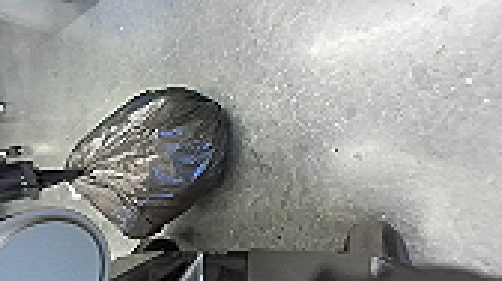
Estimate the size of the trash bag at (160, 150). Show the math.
Physical size: about 31.9 cm
Opposite edges: (93, 205), (216, 105)
Size in pixels = sqrt((216 - 93)^2 + (205 - 105)^2) = 159 px
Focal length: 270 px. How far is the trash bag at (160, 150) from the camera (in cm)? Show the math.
Depth = focal length * physical size / size in pixels = 270 * 31.9 / 159 = 54.2 cm
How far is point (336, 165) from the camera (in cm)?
53.0
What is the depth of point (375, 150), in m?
0.491
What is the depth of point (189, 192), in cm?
56.4
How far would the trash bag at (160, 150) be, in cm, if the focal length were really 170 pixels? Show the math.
Depth = focal length * physical size / size in pixels = 170 * 31.9 / 159 = 34.1 cm
